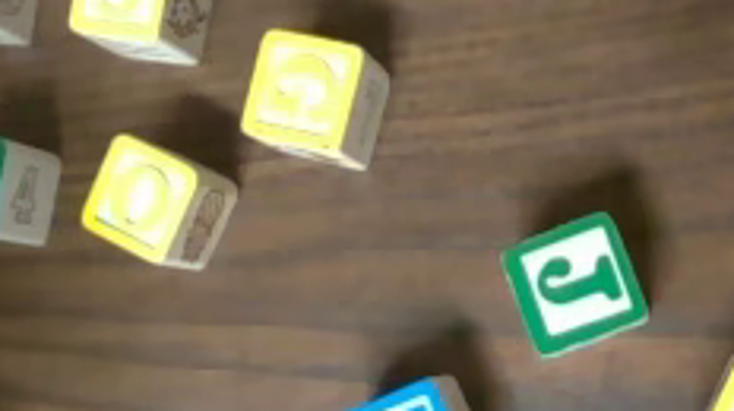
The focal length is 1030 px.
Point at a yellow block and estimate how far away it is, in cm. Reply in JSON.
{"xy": [308, 67], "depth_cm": 28.2}
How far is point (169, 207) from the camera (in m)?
0.295
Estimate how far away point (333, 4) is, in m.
0.312
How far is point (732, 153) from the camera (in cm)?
28.2
